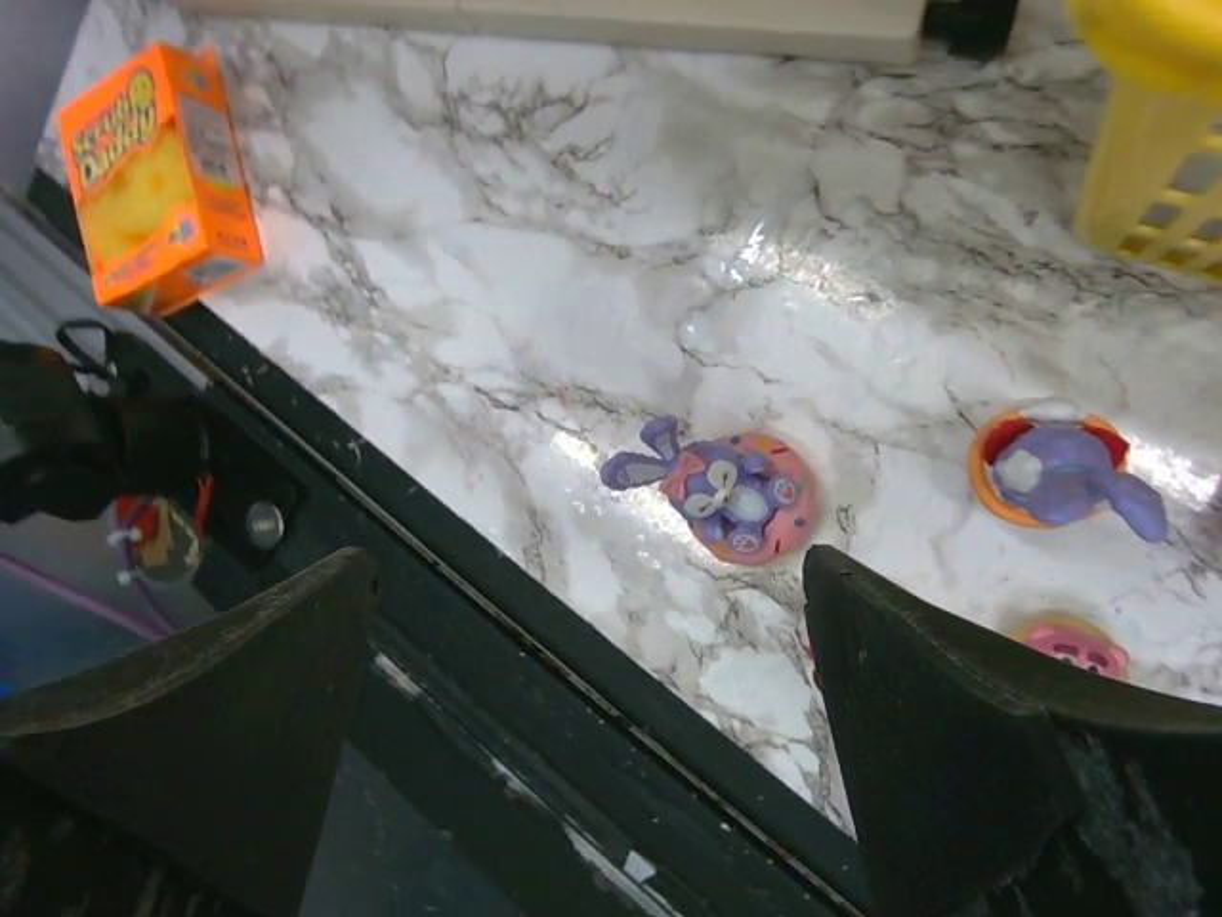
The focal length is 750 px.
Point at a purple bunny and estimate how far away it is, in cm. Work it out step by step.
Location: (1054, 472)
Opposite edges: (996, 463), (1152, 490)
Size in pixels = sqrt((1152 - 996)**2 + (490 - 463)**2) = 158 px
Physical size ~ 4.9 cm
Depth = focal length * physical size / size in pixels = 750 * 4.9 / 158 = 23.3 cm
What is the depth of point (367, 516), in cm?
45.4
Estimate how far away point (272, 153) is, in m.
0.470
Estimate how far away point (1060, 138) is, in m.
0.311
